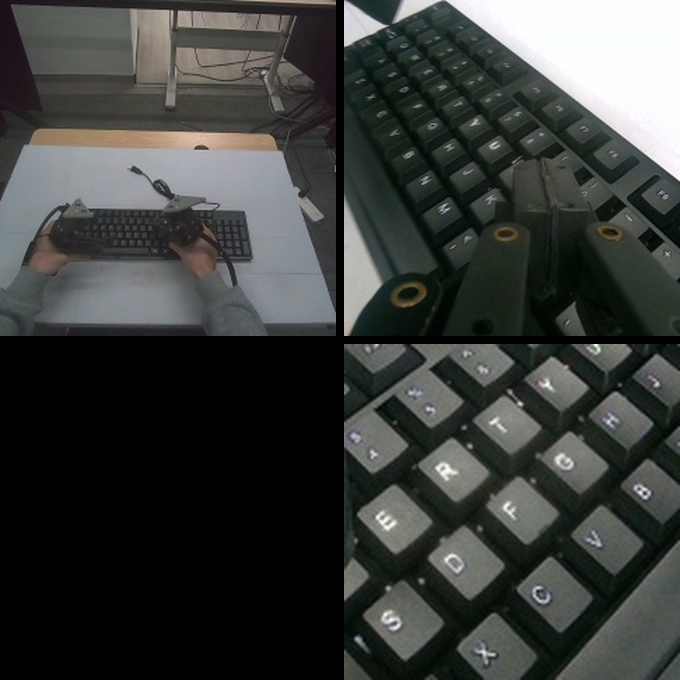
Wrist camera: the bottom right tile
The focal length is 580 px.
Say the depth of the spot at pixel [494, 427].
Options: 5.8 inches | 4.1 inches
5.8 inches
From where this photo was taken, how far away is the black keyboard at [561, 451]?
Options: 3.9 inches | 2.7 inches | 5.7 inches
5.7 inches
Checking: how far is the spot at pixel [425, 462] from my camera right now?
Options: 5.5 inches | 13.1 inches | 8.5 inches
5.5 inches
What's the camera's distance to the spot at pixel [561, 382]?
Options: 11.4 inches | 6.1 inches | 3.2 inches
6.1 inches
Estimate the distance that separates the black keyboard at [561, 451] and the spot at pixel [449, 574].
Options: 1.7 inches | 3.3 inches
1.7 inches
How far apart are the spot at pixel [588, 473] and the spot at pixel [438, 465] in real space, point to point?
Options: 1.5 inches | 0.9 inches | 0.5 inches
1.5 inches
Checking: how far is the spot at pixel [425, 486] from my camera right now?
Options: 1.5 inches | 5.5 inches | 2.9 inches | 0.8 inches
5.5 inches
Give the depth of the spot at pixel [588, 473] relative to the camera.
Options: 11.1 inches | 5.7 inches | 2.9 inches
5.7 inches
